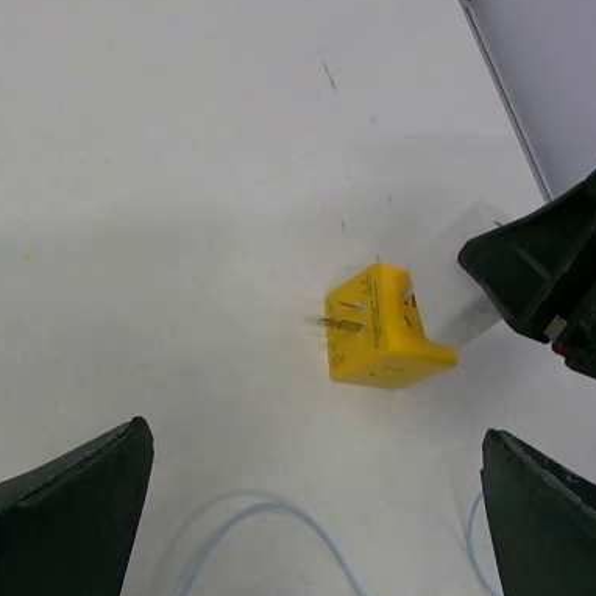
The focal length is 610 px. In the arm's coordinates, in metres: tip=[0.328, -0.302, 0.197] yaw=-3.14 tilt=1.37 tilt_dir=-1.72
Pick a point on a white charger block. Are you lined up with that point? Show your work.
White charger block: at (457, 312)
Where the gripper would land if lowered vertically: (95, 535)
Error right in the picture: about 0.134 m
Error up in the picture: about 0.117 m
Picture right, in the arm's axes = (cos(yaw), sin(yaw)) = (cos(-3.14), sin(-3.14)) = (-1.000, -0.002)
Picture up, in the arm's axes = (-sin(yaw), cos(yaw)) = (0.002, -1.000)
Move = error right * picture right + error up * picture up = 0.134 * (-1.000, -0.002) + 0.117 * (0.002, -1.000) = (-0.134, -0.117) m
New position = tip + move = (0.328, -0.302) + (-0.134, -0.117) = (0.194, -0.419) m
Length of the move = sqrt((-0.134)^2 + (-0.117)^2) = 0.178 m
Lined up (within 0.02 m)? 0.178 >= 0.02, so no
